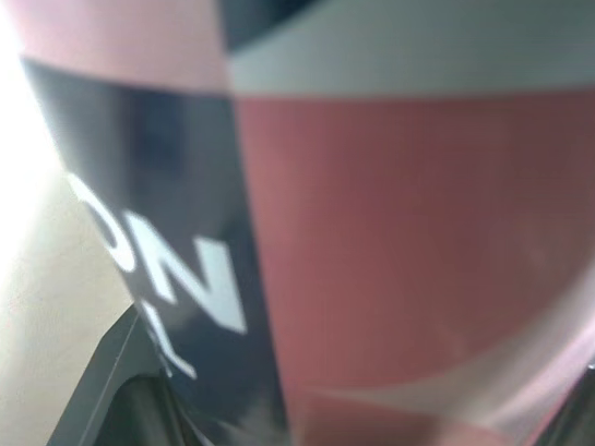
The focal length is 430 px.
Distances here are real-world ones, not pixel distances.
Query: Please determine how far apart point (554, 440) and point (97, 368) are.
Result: Going straight from point (554, 440) to point (97, 368) covers 3in.
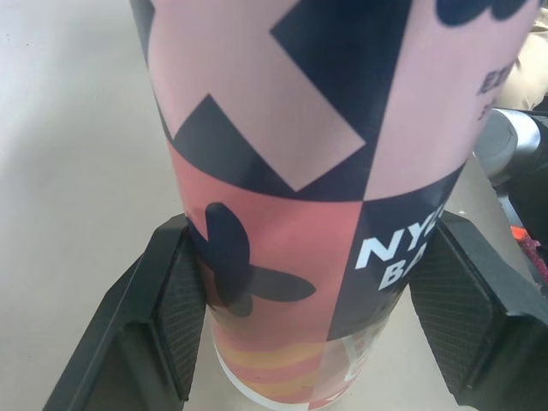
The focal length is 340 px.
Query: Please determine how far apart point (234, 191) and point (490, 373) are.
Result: Going straight from point (234, 191) to point (490, 373) covers 2in.
